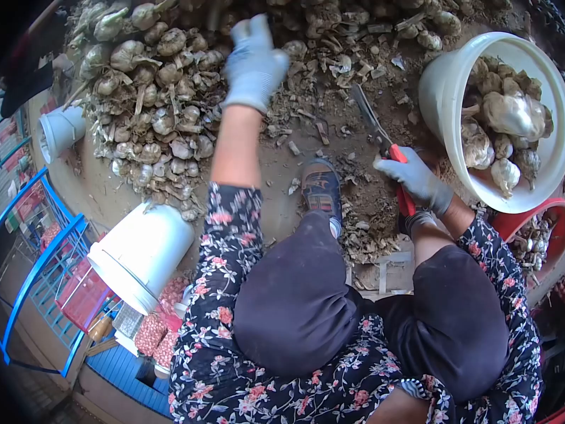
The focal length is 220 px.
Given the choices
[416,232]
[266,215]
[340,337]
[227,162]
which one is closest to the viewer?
[340,337]

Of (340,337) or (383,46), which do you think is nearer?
(340,337)

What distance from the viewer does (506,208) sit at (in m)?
0.179

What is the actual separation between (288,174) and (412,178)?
0.327m

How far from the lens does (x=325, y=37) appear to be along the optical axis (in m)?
0.312

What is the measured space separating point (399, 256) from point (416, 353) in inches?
17.94

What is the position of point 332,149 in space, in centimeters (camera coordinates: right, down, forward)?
(11.2, -14.1, 46.7)

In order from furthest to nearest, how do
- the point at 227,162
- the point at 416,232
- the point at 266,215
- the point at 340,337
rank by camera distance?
the point at 266,215 → the point at 416,232 → the point at 227,162 → the point at 340,337

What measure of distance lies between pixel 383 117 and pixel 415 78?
11.4cm

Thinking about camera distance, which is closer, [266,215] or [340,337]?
[340,337]

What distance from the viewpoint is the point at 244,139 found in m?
0.259

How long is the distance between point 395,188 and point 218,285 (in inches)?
11.63

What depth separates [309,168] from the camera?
47.2 centimetres

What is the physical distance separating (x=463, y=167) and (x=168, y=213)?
0.820 m

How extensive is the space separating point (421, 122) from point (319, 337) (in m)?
0.433

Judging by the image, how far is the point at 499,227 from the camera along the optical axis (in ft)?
1.107

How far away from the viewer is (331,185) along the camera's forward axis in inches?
18.56

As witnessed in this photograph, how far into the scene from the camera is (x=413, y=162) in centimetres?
26.9

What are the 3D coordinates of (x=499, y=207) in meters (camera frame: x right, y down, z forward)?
(0.291, -0.010, 0.181)

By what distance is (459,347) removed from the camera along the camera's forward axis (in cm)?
11.9

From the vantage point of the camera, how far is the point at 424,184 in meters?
0.259

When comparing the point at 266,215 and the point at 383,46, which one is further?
the point at 266,215

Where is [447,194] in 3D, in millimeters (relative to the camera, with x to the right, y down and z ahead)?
(233, -27, 243)
